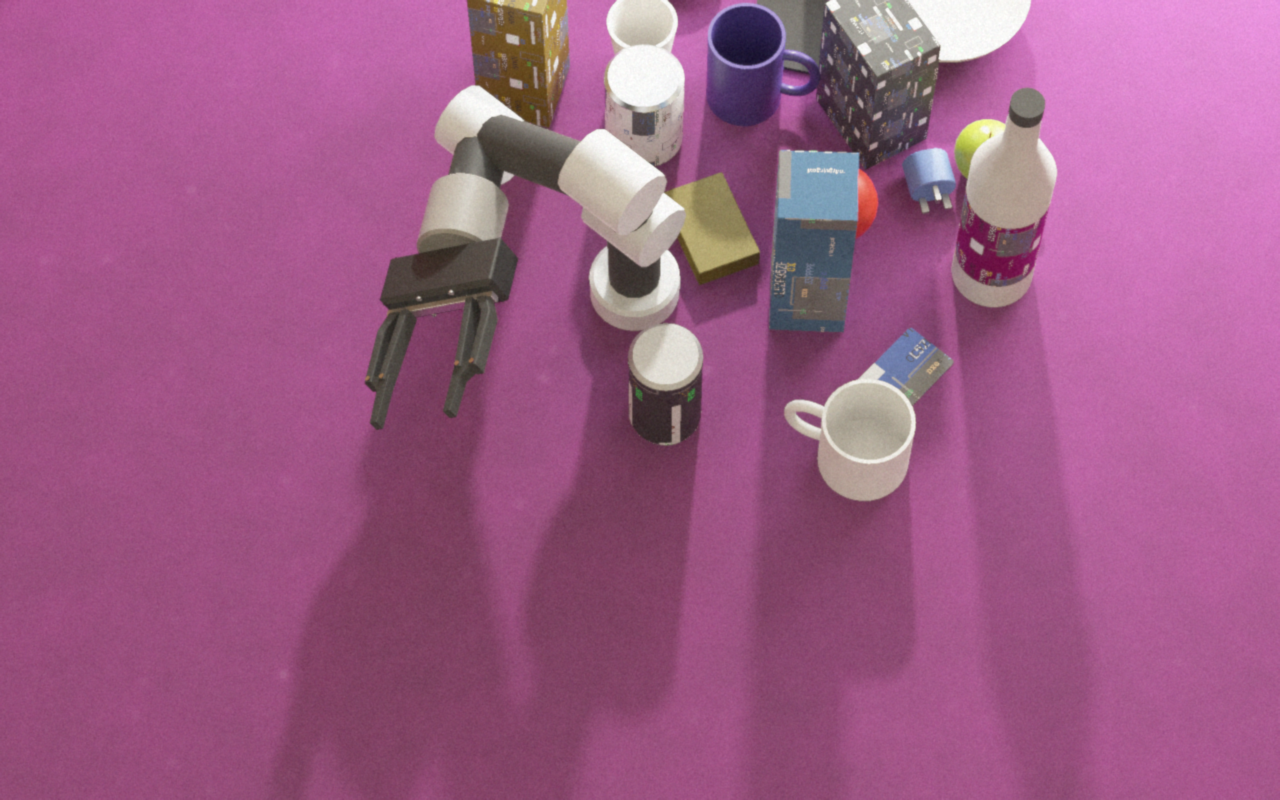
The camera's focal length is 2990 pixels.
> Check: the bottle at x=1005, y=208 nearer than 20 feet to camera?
yes
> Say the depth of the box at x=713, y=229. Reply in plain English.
The box at x=713, y=229 is at a depth of 9.2 feet.
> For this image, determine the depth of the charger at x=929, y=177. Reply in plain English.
The scene depth at the charger at x=929, y=177 is 9.2 feet.
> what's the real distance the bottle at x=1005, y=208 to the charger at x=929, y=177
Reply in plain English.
The distance from the bottle at x=1005, y=208 to the charger at x=929, y=177 is 0.6 feet.
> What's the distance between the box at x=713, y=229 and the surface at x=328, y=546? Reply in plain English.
From the box at x=713, y=229 to the surface at x=328, y=546 it is 1.5 feet.
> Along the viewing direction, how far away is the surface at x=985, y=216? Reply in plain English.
In camera coordinates, the surface at x=985, y=216 has a depth of 8.7 feet.
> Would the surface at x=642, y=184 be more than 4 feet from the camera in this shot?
yes
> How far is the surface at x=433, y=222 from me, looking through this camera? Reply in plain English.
The image puts the surface at x=433, y=222 at a depth of 8.6 feet.
